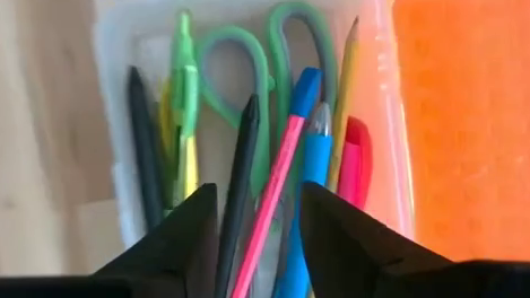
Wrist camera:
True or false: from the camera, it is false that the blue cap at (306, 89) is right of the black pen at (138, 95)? False.
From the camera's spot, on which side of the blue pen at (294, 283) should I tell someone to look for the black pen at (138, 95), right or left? Left.
